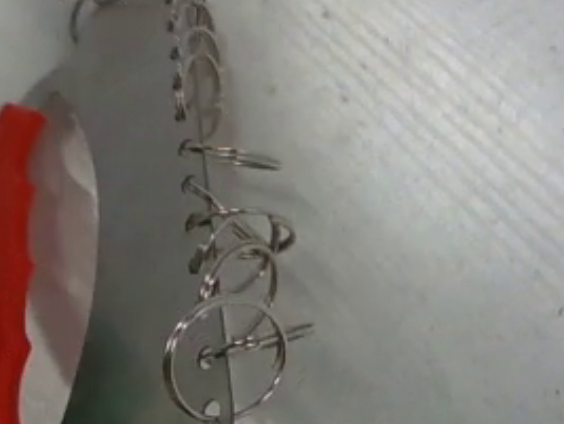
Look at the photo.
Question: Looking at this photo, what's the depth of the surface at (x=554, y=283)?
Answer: The surface at (x=554, y=283) sits about 200 millimetres away.

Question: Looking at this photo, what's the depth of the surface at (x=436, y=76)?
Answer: About 204 millimetres.

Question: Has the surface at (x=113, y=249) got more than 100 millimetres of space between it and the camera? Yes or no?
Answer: Yes.

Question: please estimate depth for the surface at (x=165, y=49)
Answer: Depth: 201 millimetres.

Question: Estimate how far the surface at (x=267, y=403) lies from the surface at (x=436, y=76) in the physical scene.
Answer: 91 millimetres

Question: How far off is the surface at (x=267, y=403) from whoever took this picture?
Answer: It's about 215 millimetres away.

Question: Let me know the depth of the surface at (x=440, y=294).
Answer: Looks like 206 millimetres.

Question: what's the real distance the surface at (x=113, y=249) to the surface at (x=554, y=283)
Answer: Around 100 millimetres.

